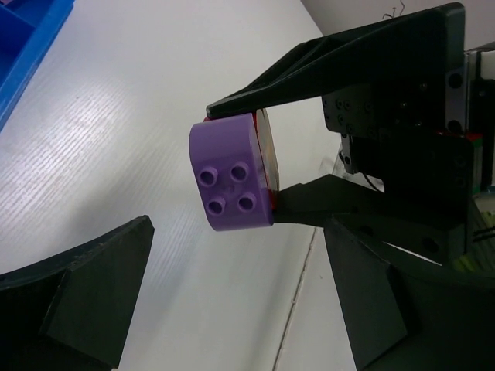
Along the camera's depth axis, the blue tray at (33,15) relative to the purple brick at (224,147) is farther.
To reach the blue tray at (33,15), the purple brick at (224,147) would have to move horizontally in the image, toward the left.
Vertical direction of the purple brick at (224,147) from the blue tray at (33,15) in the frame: down
